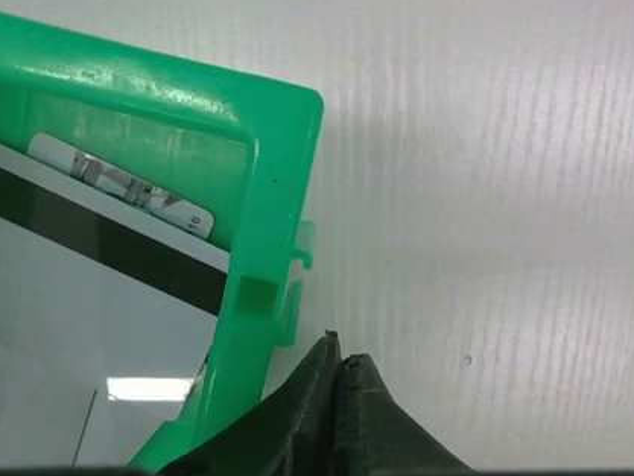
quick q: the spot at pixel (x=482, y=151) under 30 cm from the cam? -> Yes
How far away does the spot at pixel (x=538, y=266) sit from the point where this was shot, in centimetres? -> It's roughly 17.9 cm from the lens.
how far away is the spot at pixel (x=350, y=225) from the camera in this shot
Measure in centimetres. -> Looks like 17.8 cm.
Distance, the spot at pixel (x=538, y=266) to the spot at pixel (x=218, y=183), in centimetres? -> ~9.9 cm
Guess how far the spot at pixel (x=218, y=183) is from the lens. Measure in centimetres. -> That's 17.1 cm.
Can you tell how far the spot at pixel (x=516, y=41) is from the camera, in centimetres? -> The camera is 17.1 cm from the spot at pixel (x=516, y=41).
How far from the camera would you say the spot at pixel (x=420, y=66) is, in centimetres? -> Its depth is about 17.2 cm.
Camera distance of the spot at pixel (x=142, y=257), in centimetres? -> 16.8 cm or so.
